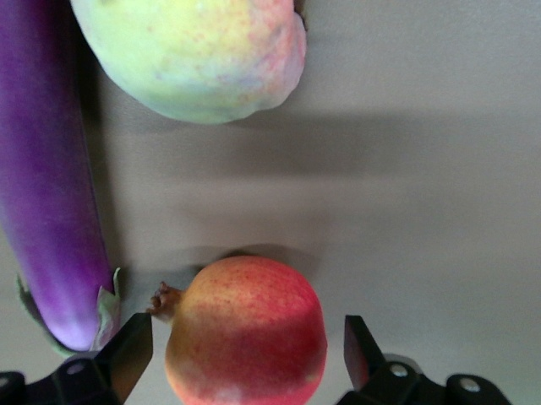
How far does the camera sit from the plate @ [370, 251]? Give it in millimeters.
not in view
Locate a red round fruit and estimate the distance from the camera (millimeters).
[245, 337], 128 mm
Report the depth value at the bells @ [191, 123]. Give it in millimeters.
no bells visible
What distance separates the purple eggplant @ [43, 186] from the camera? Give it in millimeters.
about 129 mm
